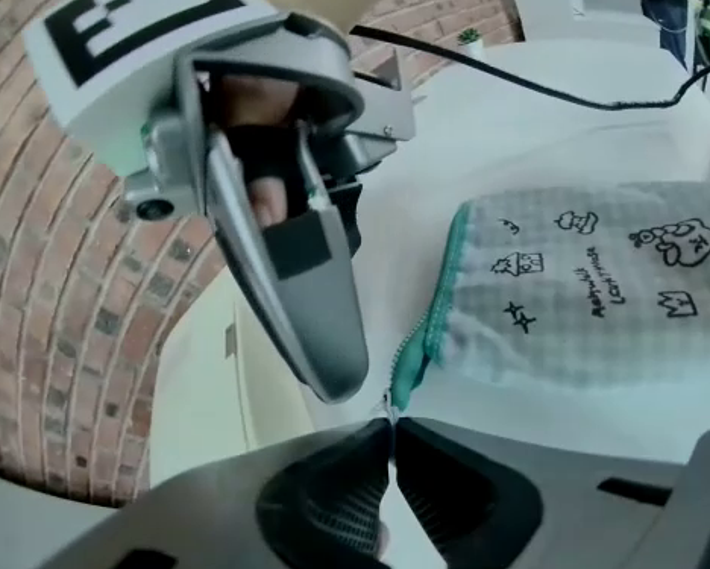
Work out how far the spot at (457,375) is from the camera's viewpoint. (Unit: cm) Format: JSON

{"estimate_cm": 12.1}

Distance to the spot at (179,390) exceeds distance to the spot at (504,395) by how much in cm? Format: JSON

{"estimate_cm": 9.9}

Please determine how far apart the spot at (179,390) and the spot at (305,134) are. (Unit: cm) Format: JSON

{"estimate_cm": 25.9}

